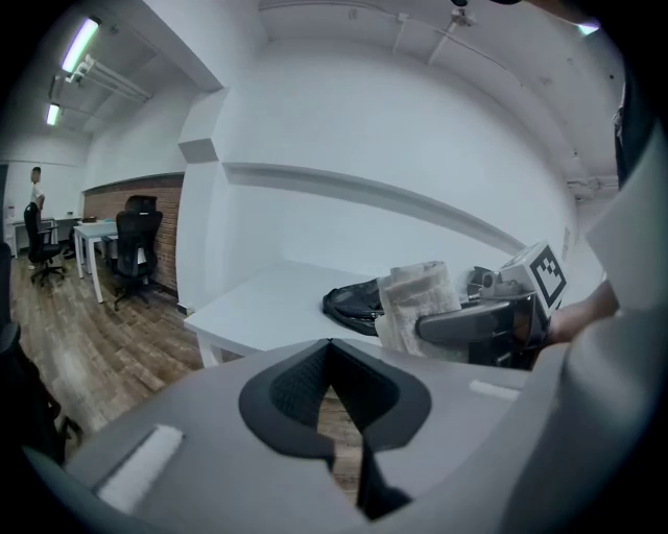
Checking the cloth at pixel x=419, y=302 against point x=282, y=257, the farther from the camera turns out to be point x=282, y=257.
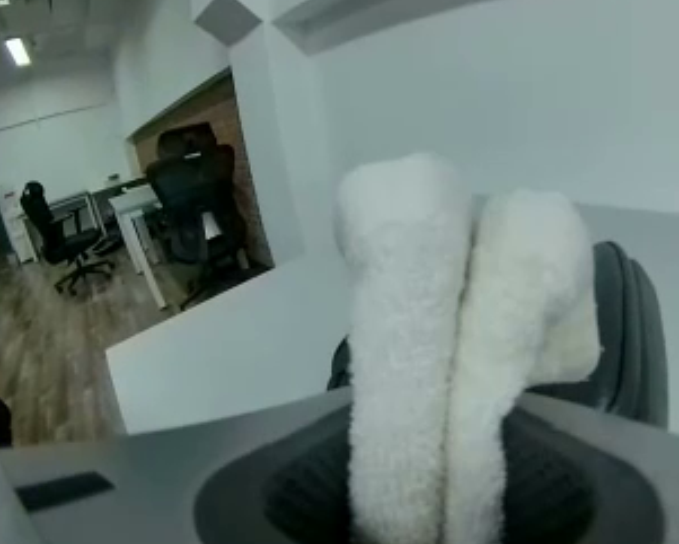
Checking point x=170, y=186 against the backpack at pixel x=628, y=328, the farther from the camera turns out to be point x=170, y=186.
